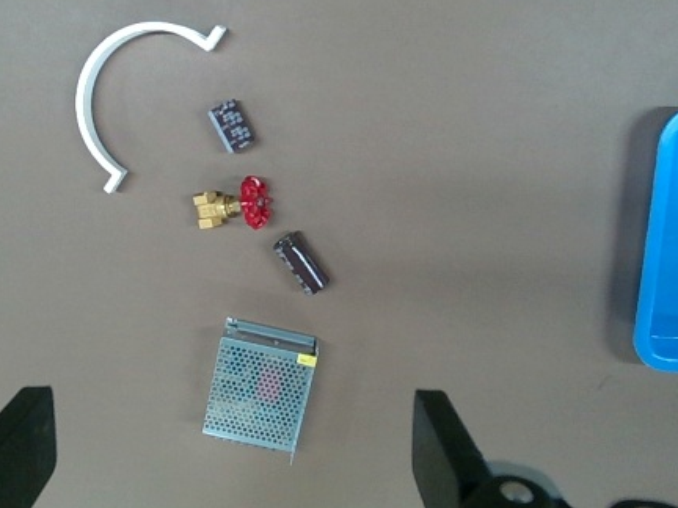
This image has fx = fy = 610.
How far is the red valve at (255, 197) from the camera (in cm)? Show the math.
True size ≈ 5.0 cm
Opposite edges: (255, 176), (255, 228)
Apparent size = 228 - 176 = 52 px
Distance from the camera = focal length · true size / apparent size = 610 · 5.0 / 52 = 58.7 cm
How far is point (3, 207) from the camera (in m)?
0.641
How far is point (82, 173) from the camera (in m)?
0.630
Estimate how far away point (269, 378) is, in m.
0.624
